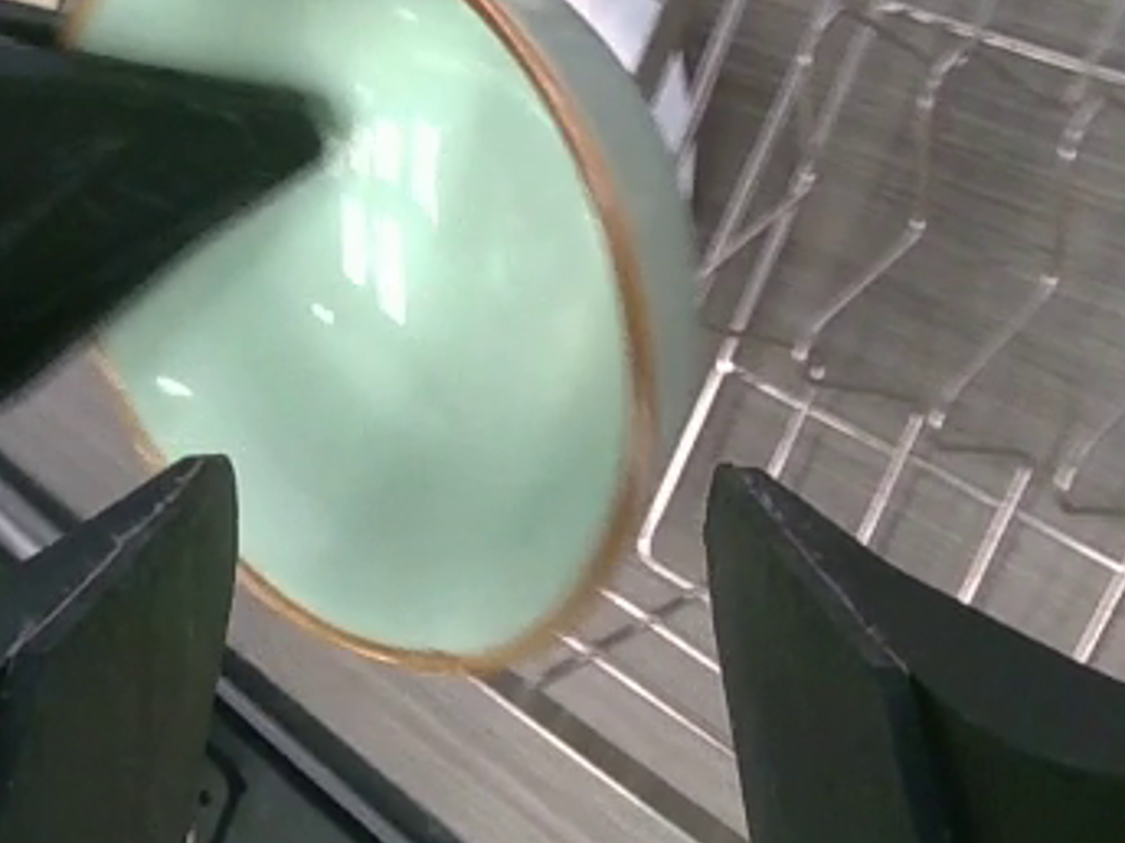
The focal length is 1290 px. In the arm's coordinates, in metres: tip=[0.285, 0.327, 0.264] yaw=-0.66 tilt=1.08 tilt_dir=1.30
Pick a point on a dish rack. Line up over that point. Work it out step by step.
Dish rack: pixel (1113, 207)
Spot straight below the gripper: (588, 483)
Offset right in the picture ≈ 0.034 m
Offset up in the picture ≈ 0.068 m
Picture right, in the arm's axes = (cos(yaw), sin(yaw)) = (cos(-0.66), sin(-0.66)) = (0.790, -0.613)
Picture up, in the arm's axes = (-sin(yaw), cos(yaw)) = (0.613, 0.790)
Move = offset right × picture right + offset up × picture up = 0.034 × (0.790, -0.613) + 0.068 × (0.613, 0.790) = (0.069, 0.033) m
Target = tip + move = (0.285, 0.327) + (0.069, 0.033) = (0.354, 0.360) m
Distance to move = √(0.069² + 0.033²) = 0.076 m
Lined up already (within 0.02 m)? 0.076 ≥ 0.02, so no
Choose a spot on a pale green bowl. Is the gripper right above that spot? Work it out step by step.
Pale green bowl: pixel (436, 351)
Spot straight below the gripper: (588, 483)
Offset right in the picture ≈ -0.044 m
Offset up in the picture ≈ 0.021 m
Picture right, in the arm's axes = (cos(yaw), sin(yaw)) = (cos(-0.66), sin(-0.66)) = (0.790, -0.613)
Picture up, in the arm's axes = (-sin(yaw), cos(yaw)) = (0.613, 0.790)
Move = offset right × picture right + offset up × picture up = -0.044 × (0.790, -0.613) + 0.021 × (0.613, 0.790) = (-0.022, 0.044) m
Target = tip + move = (0.285, 0.327) + (-0.022, 0.044) = (0.263, 0.371) m
Distance to move = √((-0.022)² + 0.044²) = 0.049 m
Lined up (within 0.02 m)? 0.049 ≥ 0.02, so no
